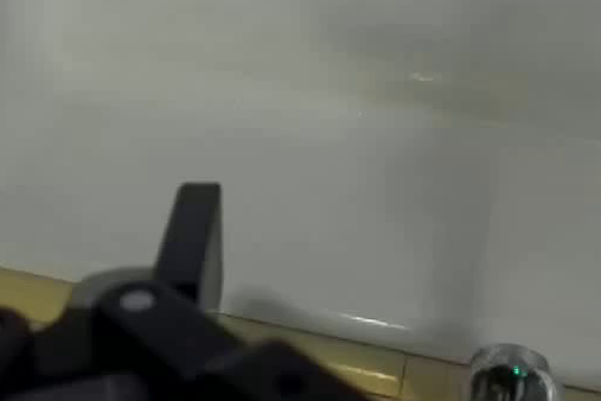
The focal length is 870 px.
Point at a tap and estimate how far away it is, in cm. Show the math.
Pixel: (512, 376)
Edge pixels: (470, 376), (551, 376)
Size in pixels = 551 - 470 = 81 px
Physical size ≈ 2.1 cm
Distance from the camera = focal length × physical size / size in pixels = 870 × 2.1 / 81 = 22.6 cm
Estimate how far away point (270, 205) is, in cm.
57.9
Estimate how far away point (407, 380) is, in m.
0.512
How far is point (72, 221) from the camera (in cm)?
57.7
